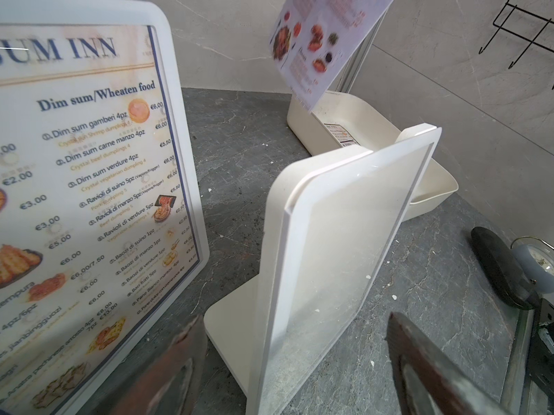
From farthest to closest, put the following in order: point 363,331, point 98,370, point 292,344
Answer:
point 363,331 → point 98,370 → point 292,344

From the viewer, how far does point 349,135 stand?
0.617 metres

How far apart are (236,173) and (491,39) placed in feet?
2.297

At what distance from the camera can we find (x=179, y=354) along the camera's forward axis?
0.264 feet

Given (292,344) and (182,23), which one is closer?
(292,344)

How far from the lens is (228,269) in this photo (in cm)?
27.8

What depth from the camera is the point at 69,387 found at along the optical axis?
16.9 centimetres

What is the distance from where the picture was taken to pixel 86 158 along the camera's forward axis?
0.133 metres

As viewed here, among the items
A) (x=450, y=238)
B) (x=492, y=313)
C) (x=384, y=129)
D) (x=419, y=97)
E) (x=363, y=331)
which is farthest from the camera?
(x=419, y=97)

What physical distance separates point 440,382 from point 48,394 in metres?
0.215

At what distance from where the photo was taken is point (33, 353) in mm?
142

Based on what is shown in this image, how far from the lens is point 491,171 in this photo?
1.912ft

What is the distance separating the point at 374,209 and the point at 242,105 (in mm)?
492

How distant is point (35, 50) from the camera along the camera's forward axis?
0.337 feet

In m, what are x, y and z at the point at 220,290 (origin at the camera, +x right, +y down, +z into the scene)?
(-0.060, 0.083, 0.260)

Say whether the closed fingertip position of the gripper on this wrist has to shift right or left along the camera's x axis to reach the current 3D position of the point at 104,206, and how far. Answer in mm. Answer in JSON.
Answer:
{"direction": "left", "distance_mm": 112}

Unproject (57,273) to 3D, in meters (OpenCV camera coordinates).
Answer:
(-0.119, 0.033, 0.139)

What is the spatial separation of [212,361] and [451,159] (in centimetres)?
76.8

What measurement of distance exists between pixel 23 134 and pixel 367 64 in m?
0.911

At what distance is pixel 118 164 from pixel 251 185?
238 mm

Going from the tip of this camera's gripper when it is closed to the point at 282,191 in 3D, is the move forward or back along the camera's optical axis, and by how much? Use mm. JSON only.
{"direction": "back", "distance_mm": 24}

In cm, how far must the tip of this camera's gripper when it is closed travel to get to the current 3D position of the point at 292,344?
5.5

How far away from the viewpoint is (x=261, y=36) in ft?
1.847

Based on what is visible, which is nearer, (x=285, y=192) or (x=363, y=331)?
(x=285, y=192)

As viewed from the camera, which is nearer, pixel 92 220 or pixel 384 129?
pixel 92 220

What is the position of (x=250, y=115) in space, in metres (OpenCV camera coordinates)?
(-0.058, -0.198, 0.530)

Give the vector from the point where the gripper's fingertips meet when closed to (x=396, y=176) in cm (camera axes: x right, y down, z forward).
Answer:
(6.7, -6.5, 4.2)
